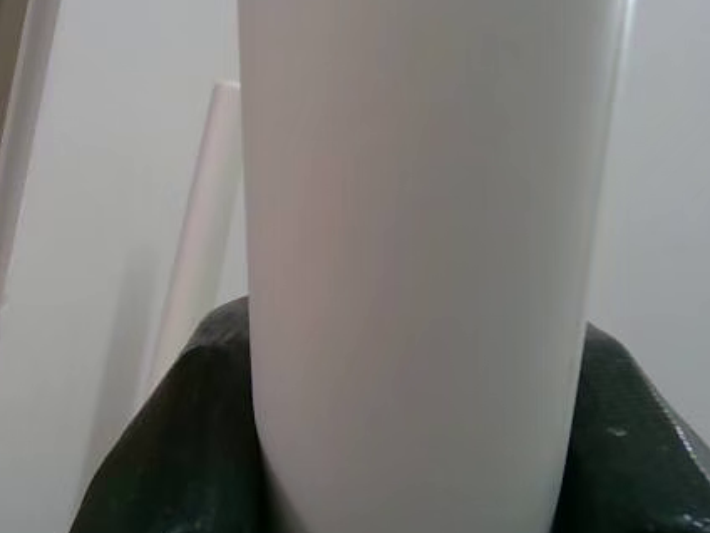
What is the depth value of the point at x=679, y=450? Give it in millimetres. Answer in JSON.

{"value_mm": 59}

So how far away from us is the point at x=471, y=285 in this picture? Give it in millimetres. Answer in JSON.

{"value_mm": 55}

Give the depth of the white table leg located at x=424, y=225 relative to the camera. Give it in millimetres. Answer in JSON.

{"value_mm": 54}

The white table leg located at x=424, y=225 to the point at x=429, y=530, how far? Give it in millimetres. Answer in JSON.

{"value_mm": 26}

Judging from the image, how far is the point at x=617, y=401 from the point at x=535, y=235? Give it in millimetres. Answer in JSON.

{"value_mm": 20}

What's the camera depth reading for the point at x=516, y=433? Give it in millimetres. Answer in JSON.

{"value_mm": 57}

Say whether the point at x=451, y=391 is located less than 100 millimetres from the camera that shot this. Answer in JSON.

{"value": true}

